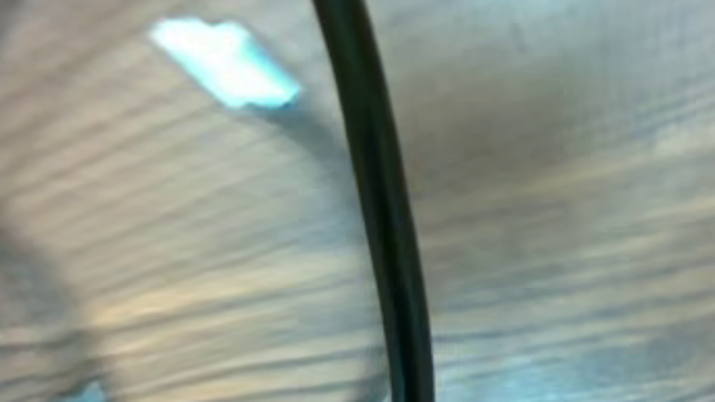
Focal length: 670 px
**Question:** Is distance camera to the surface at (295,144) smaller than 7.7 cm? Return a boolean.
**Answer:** false

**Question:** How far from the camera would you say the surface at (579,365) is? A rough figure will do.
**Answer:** It's about 18 cm away.

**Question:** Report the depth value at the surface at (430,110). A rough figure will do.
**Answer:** The camera is 18 cm from the surface at (430,110).

